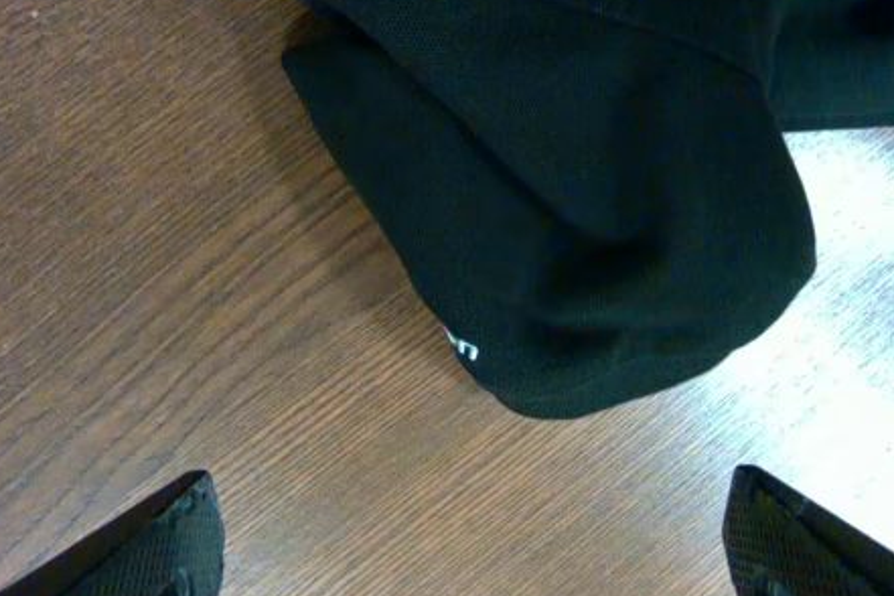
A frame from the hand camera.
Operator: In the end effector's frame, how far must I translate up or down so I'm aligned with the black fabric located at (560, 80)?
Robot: The gripper should go 1.8 inches up.
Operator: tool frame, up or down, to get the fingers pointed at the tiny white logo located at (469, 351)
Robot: It's down.
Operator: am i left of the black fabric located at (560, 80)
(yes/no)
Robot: yes
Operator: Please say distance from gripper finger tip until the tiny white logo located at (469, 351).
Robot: Around 3.1 inches, I'd say.
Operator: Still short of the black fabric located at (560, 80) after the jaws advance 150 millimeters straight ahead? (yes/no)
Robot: no
